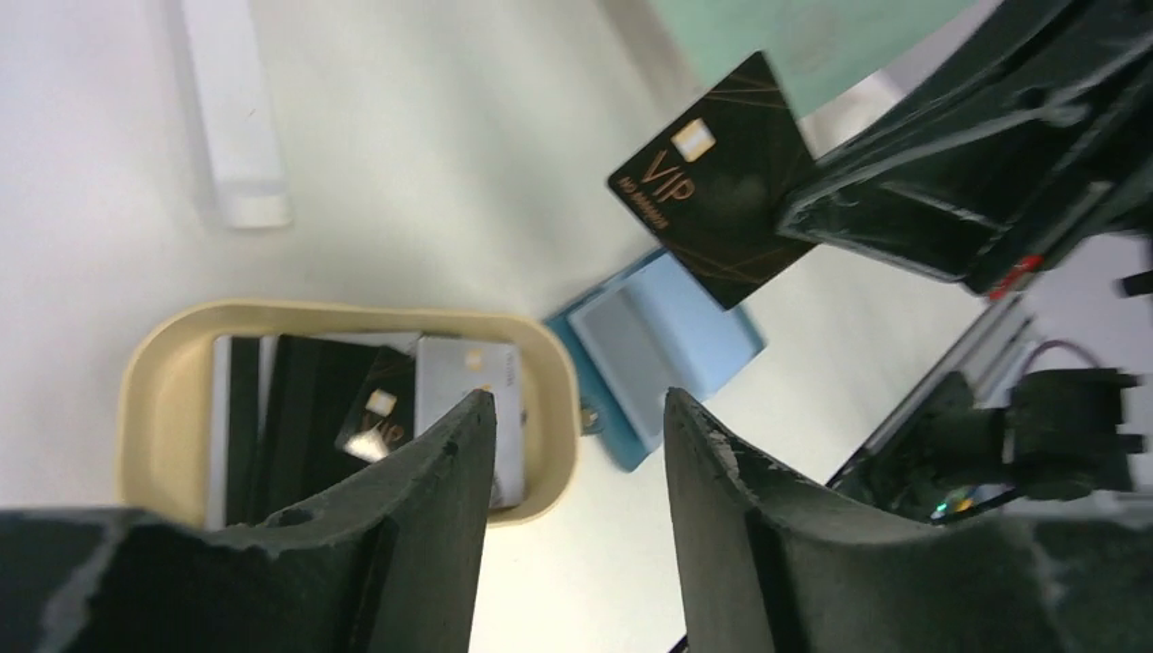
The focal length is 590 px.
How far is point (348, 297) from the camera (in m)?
0.298
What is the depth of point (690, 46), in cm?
38.3
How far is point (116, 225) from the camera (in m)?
0.253
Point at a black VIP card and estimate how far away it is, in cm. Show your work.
Position in the image: (706, 180)
Edge pixels: (668, 248), (801, 134)
Span in the image = sqrt((801 - 668)^2 + (248 - 134)^2) = 175 px
Physical span ≈ 5.2 cm
Distance = focal length * physical span / span in the image = 590 * 5.2 / 175 = 17.5 cm
